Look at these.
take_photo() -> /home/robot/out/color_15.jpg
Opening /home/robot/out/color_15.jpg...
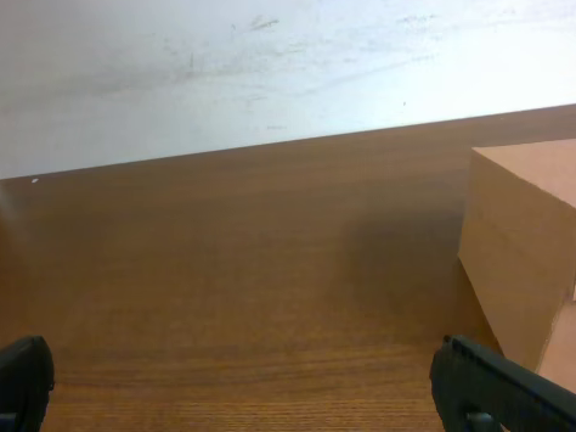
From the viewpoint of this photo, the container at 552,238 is 0.187 m away.
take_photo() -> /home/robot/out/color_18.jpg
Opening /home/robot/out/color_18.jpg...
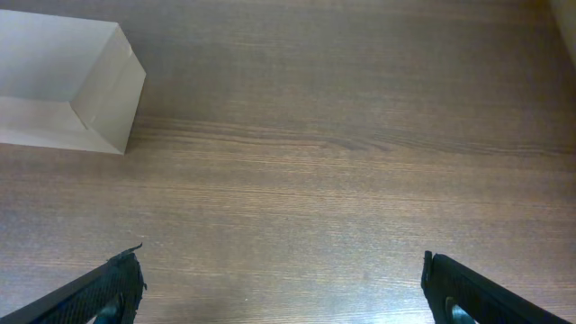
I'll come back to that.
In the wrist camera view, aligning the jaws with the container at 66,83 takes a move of 0.223 m left and 0.021 m up.
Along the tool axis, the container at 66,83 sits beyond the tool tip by 0.225 m.
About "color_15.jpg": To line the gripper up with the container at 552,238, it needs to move 0.146 m right.
